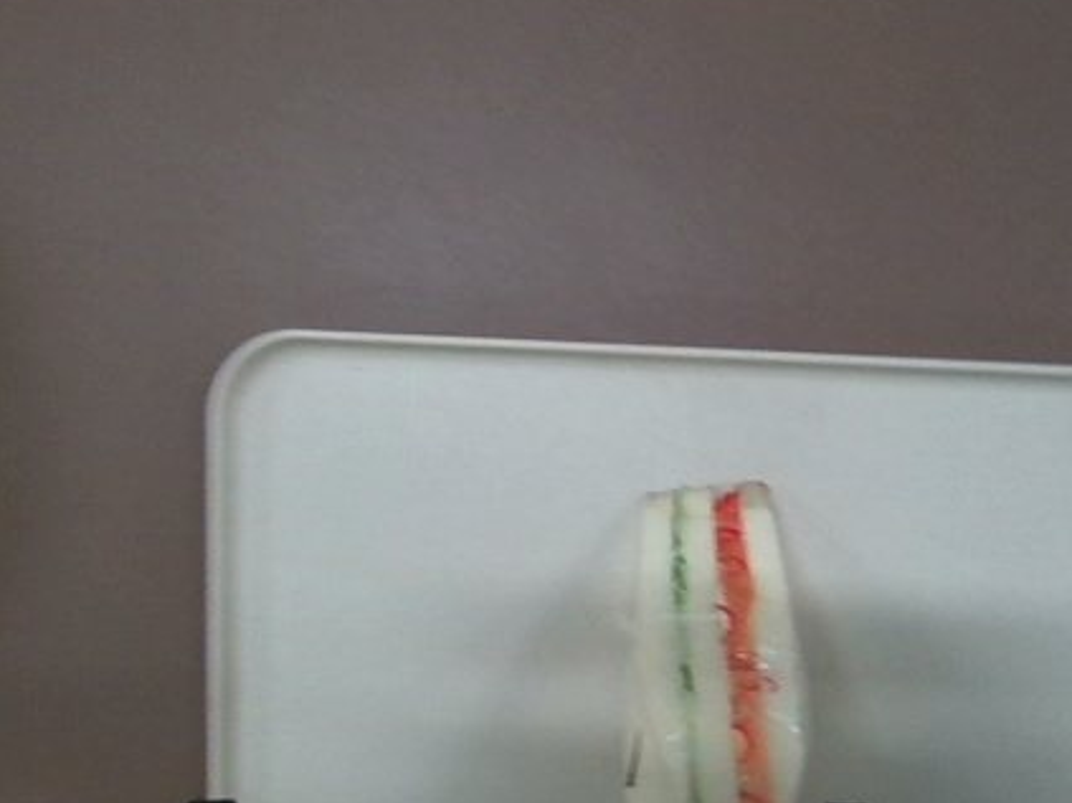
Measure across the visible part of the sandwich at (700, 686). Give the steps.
True size ≈ 5.9 cm
Edge pixels: (627, 686), (802, 686)
Apparent size = 802 - 627 = 175 px
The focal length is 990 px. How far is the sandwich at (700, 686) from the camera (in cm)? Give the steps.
Depth = focal length * true size / apparent size = 990 * 5.9 / 175 = 33.4 cm
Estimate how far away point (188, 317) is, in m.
0.380
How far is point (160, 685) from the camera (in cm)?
39.6
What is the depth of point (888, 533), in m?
0.378
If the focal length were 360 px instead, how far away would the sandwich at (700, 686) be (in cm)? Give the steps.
Depth = focal length * true size / apparent size = 360 * 5.9 / 175 = 12.1 cm
